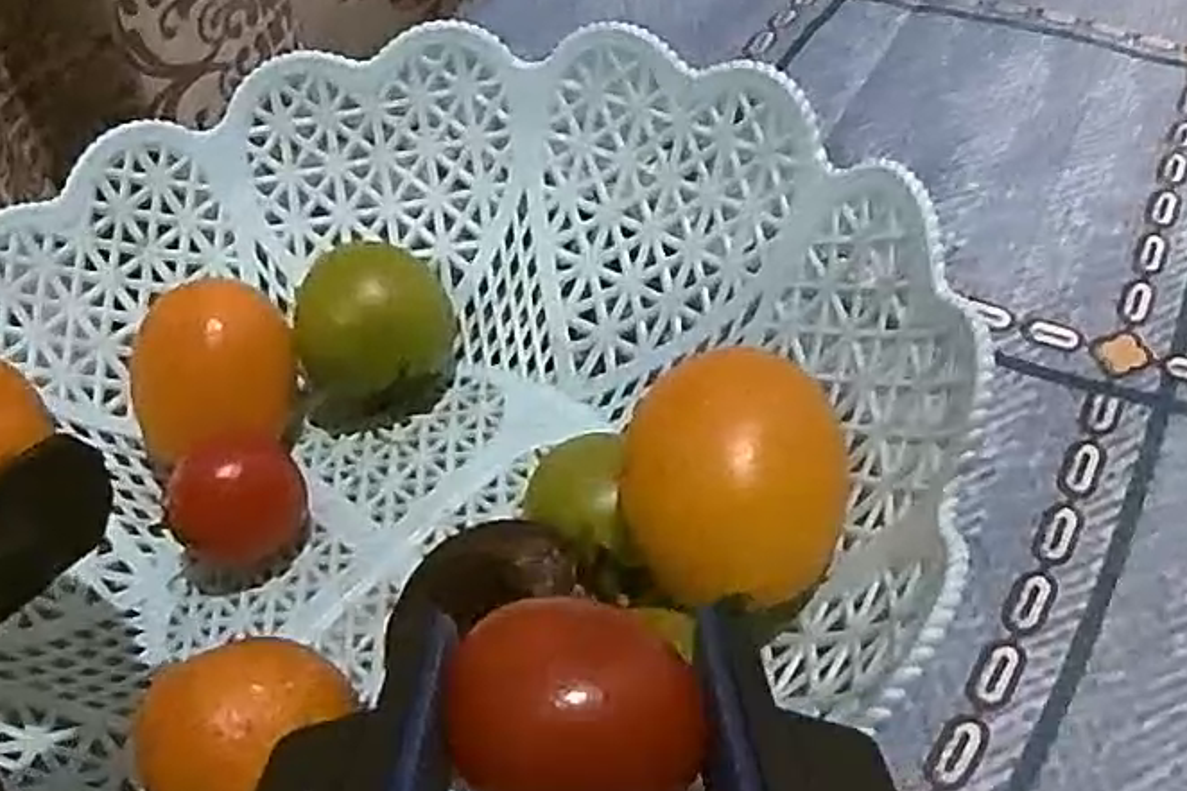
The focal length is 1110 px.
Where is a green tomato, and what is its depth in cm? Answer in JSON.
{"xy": [370, 309], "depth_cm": 22.7}
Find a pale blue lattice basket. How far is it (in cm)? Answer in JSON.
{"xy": [619, 212], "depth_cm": 24.0}
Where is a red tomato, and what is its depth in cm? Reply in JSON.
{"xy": [569, 712], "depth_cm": 10.1}
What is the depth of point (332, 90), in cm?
25.5
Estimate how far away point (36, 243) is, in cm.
23.6
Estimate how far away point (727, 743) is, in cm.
9.2
